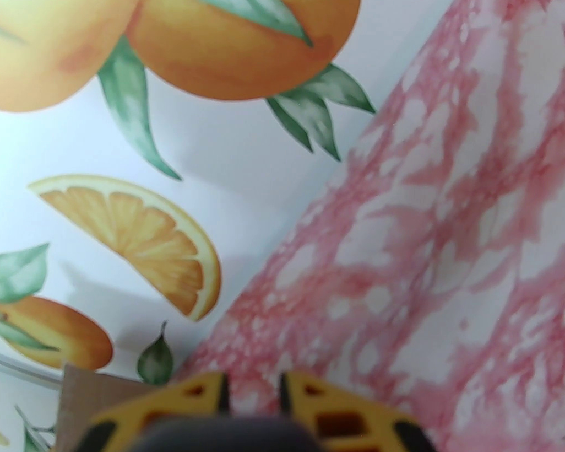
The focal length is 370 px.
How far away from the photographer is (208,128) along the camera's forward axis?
0.415m

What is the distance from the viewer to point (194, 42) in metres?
0.346

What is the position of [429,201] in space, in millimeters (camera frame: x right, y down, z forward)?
(137, -22, 321)

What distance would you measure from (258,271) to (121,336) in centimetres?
32.1

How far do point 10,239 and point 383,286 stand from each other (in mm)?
526

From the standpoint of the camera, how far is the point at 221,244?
53.3 centimetres

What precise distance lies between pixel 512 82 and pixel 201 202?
0.398m

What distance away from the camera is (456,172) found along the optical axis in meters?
0.301

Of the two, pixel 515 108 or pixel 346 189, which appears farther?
pixel 346 189

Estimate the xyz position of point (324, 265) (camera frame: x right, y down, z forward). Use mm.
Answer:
(48, 46, 424)

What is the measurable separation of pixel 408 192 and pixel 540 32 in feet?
0.720

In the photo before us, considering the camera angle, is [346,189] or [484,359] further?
[346,189]

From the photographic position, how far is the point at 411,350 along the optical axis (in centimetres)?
28.3

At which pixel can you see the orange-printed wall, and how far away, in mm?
[91, 164], 408 mm

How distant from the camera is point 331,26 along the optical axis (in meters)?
0.364

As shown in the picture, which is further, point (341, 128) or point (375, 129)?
point (341, 128)

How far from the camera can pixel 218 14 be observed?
0.331m

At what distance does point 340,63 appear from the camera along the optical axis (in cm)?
39.5
